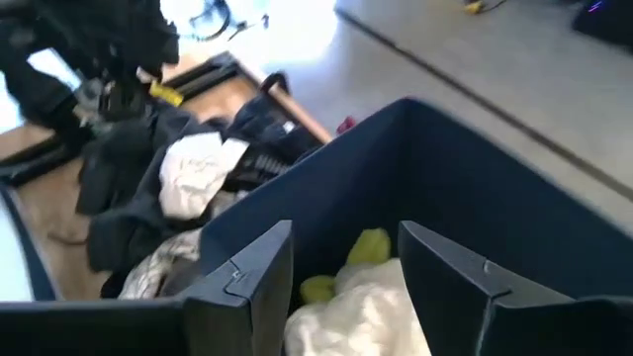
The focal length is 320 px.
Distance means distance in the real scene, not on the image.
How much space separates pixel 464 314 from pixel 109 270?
0.55 meters

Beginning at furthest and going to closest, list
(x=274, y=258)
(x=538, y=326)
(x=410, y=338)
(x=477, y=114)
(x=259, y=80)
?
1. (x=477, y=114)
2. (x=259, y=80)
3. (x=410, y=338)
4. (x=274, y=258)
5. (x=538, y=326)

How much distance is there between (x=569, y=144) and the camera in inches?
67.31

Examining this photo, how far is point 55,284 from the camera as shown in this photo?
20.39 inches

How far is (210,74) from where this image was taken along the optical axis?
2.576ft

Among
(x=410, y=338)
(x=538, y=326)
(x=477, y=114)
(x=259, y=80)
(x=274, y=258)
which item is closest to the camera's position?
(x=538, y=326)

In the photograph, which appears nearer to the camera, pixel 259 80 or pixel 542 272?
pixel 542 272

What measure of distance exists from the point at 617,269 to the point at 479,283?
0.980 ft

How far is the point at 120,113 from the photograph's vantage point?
44.5 cm

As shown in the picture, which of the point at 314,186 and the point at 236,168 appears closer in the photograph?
the point at 314,186

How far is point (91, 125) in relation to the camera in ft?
2.18

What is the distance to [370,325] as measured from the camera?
0.30 metres

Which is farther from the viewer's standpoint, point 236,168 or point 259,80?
point 259,80

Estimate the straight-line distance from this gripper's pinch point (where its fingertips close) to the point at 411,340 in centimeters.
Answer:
23.0

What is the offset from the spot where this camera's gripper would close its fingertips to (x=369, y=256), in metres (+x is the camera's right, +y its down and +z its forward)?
(0.059, 0.098, 0.368)

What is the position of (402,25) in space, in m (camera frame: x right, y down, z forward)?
(0.583, -1.127, 2.355)

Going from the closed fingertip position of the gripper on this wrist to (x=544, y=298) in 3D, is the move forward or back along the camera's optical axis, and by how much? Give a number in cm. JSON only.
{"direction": "back", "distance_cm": 5.0}

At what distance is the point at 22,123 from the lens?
2.379 ft

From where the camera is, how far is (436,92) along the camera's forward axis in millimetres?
1966

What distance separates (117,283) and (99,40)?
0.34 m

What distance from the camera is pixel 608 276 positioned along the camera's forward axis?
0.27m

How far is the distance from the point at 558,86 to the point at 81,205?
2408mm

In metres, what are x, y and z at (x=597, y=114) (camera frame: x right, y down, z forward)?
(1.569, -0.365, 1.816)

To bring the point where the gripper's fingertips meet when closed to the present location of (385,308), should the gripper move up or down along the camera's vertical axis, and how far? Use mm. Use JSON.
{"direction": "down", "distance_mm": 107}

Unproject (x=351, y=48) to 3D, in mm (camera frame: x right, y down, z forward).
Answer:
(200, -898, 2229)

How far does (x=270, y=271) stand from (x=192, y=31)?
2.78 m

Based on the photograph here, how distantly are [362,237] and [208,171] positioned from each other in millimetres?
272
